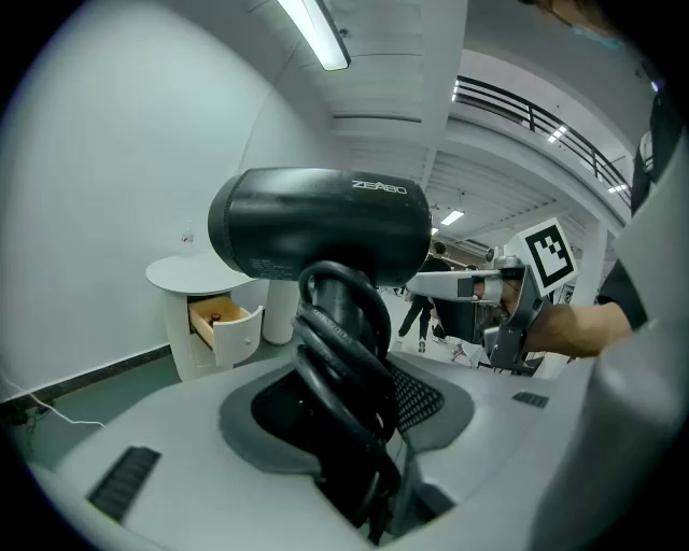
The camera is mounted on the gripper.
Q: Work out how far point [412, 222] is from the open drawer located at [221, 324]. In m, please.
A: 0.659 m
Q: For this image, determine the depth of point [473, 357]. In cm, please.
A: 158.7 cm
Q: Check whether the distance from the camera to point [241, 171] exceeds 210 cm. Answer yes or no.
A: no
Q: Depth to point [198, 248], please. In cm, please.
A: 87.0 cm
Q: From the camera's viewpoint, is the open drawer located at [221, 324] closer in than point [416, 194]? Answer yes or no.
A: no
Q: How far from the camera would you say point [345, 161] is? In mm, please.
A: 2251 mm
